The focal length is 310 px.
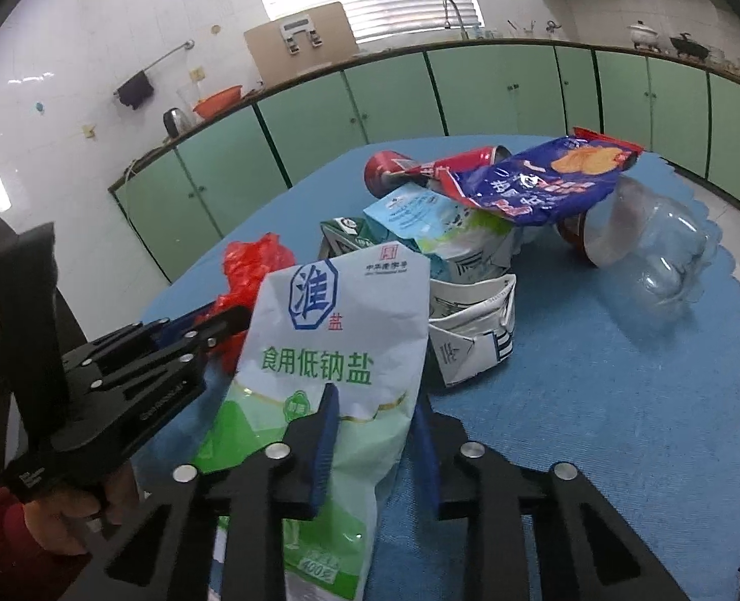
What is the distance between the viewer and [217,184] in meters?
1.343

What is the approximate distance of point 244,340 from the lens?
183 millimetres

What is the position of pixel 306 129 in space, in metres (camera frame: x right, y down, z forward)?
(-0.305, -0.816, 1.311)

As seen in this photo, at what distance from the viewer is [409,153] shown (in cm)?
44.5

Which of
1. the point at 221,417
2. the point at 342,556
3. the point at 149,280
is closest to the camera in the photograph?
the point at 342,556

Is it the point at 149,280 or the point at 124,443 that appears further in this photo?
the point at 149,280

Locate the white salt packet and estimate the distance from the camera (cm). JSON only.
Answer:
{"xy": [332, 372], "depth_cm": 13.3}

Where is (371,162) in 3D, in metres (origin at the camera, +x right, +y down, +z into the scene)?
(0.001, -0.135, 0.286)

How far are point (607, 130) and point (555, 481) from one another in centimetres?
257.4

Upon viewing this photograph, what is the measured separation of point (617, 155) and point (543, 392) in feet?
0.473

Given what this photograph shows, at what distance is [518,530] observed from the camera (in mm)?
46

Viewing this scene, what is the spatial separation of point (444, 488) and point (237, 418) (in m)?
0.116

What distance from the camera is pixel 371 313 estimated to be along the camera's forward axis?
0.130 meters

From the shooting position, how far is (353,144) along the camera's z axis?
4.633ft

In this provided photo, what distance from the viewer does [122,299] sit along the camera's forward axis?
1281mm

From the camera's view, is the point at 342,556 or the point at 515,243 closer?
the point at 342,556

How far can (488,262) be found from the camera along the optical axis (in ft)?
0.528

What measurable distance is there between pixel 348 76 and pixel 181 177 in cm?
93.7
